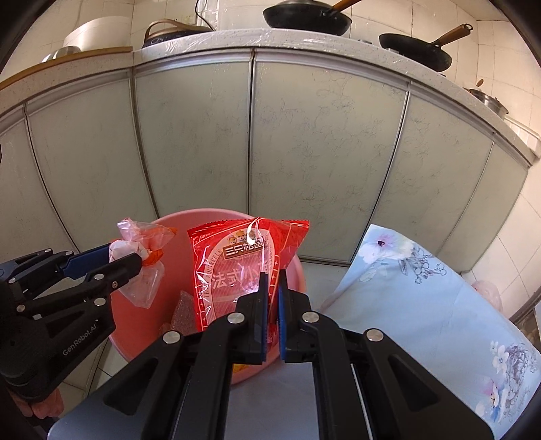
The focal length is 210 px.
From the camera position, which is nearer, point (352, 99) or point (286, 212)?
point (352, 99)

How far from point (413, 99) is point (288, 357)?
58.9 centimetres

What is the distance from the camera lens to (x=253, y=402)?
0.371ft

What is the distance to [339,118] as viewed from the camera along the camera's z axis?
0.448 metres

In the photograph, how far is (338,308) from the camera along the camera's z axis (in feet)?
0.602

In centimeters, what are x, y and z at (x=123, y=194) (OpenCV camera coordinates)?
(-46.1, -9.2, 52.9)

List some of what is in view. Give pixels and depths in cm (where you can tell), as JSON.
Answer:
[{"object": "crumpled orange-and-white wrapper", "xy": [142, 250], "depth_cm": 14.6}, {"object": "light blue flowered cloth", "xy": [423, 305], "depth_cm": 18.3}, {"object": "red snack packet", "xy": [237, 261], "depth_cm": 13.3}, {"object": "counter", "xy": [237, 41]}, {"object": "pink plastic bin", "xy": [135, 335], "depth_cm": 17.8}]

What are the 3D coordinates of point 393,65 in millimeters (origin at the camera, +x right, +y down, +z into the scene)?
(285, -368, 317)

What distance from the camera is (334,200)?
602 millimetres

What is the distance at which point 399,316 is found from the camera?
0.176 metres

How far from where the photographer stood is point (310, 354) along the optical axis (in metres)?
0.064

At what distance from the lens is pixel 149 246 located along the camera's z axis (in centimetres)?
15.3

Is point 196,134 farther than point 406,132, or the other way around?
point 196,134

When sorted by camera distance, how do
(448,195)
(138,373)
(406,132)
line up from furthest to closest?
(448,195) > (406,132) > (138,373)

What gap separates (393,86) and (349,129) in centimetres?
17.2

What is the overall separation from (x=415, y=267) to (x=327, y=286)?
529 mm

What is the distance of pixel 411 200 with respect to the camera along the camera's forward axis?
0.550m

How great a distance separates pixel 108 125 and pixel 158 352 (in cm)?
61.0
